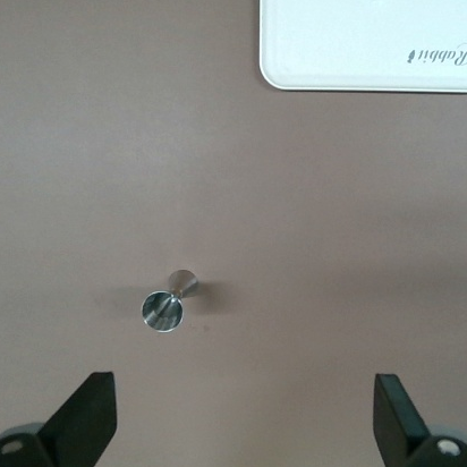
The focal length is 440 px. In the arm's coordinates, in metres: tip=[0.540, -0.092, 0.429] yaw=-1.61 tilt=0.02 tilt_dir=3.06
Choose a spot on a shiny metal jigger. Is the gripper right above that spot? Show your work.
Shiny metal jigger: at (161, 307)
Going straight down, the gripper lands at: (265, 246)
Gap right in the image ≈ -0.118 m
Gap up in the image ≈ -0.055 m
Image right, in the arm's axes = (cos(yaw), sin(yaw)) = (cos(-1.61), sin(-1.61)) = (-0.039, -0.999)
Image up, in the arm's axes = (-sin(yaw), cos(yaw)) = (0.999, -0.039)
Move = gap right * image right + gap up * image up = -0.118 * (-0.039, -0.999) + (-0.055) * (0.999, -0.039) = (-0.050, 0.120) m
Goal = tip + move = (0.540, -0.092) + (-0.050, 0.120) = (0.490, 0.028) m
Length of the move = sqrt((-0.050)^2 + 0.120^2) = 0.130 m
Lined up (within 0.02 m)? 0.130 >= 0.02, so no
